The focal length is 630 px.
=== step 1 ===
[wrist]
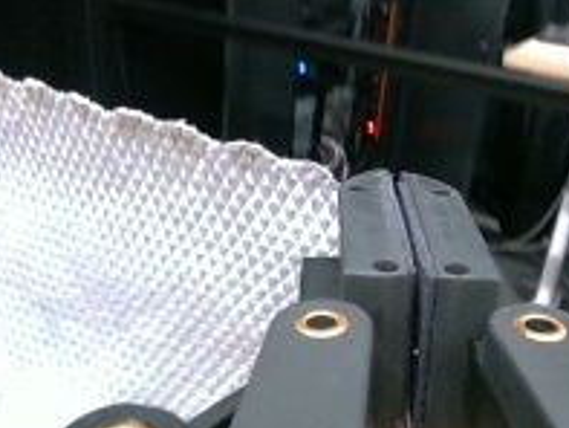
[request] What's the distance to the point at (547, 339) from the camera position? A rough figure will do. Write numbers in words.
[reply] Sixty-seven millimetres
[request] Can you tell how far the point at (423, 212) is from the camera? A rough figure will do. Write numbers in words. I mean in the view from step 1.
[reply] Ninety-six millimetres
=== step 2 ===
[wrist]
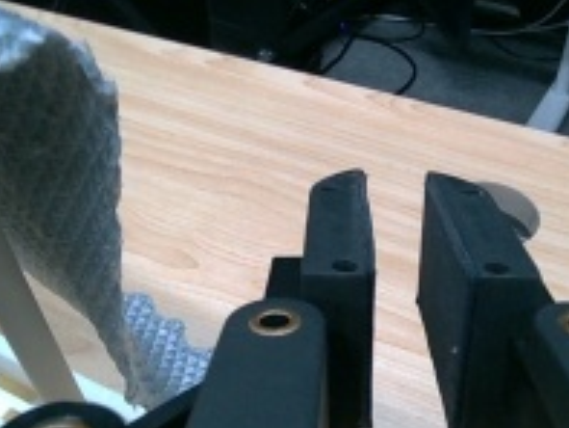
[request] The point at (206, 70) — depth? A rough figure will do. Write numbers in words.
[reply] Four hundred thirty-three millimetres
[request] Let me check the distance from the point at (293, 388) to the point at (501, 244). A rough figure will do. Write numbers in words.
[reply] Thirty-seven millimetres
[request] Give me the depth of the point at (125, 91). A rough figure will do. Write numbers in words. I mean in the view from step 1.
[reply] One thousand five hundred twenty-eight millimetres
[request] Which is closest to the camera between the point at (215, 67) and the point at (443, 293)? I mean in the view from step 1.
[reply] The point at (443, 293)
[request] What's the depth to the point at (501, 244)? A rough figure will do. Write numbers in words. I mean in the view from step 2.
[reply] Eighty-two millimetres
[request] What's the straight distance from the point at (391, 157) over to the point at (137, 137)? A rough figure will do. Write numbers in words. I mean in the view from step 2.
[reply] One hundred fifty millimetres
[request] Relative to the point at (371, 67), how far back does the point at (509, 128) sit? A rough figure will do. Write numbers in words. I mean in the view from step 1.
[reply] Eight hundred eighteen millimetres
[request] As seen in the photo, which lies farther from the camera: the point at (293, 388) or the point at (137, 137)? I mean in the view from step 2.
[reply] The point at (137, 137)
